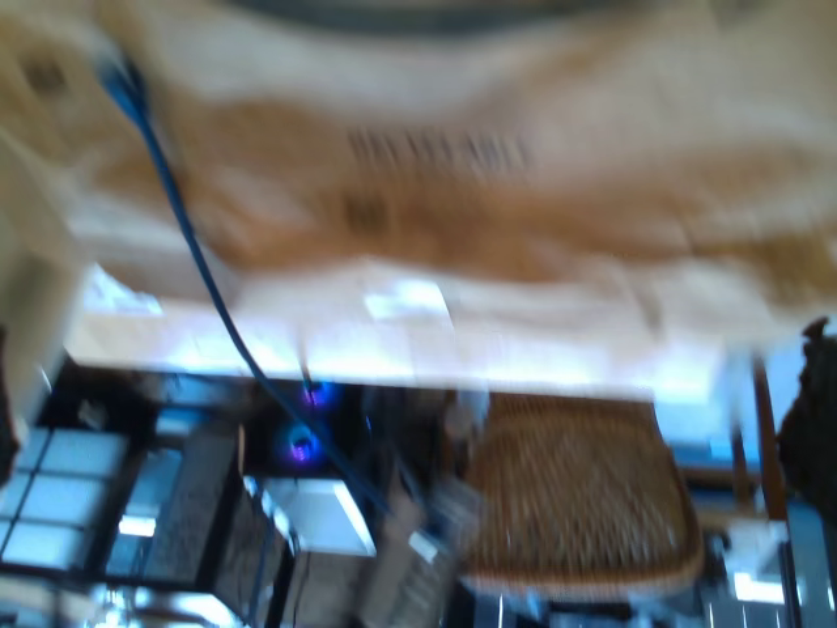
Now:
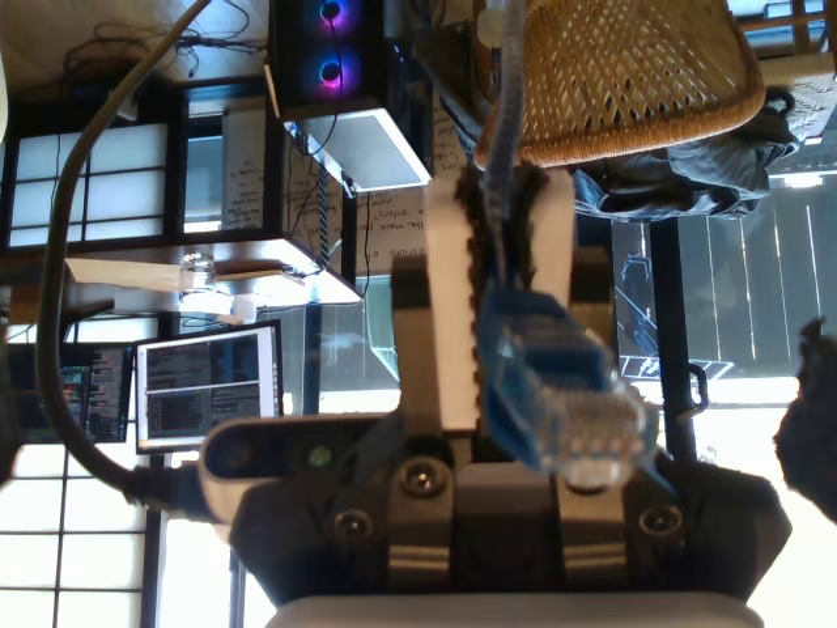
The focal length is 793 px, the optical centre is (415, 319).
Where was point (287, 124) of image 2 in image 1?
[247, 480]
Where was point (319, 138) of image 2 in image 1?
[275, 496]
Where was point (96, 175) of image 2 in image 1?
[43, 474]
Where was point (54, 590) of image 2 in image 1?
out of view
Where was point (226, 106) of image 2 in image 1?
[193, 430]
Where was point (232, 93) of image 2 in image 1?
[200, 420]
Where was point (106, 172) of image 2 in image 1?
[55, 472]
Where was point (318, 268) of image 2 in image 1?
out of view
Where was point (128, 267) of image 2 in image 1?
[44, 594]
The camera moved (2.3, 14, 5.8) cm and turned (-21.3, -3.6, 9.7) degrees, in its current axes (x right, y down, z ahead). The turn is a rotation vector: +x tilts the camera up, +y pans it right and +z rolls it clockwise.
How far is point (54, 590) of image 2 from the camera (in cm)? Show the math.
Same point in image 1: out of view, so can't triangulate
Estimated depth ≈ 273.2 cm
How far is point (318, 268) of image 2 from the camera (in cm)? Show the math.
Same point in image 1: out of view, so can't triangulate
Estimated depth ≈ 172.6 cm
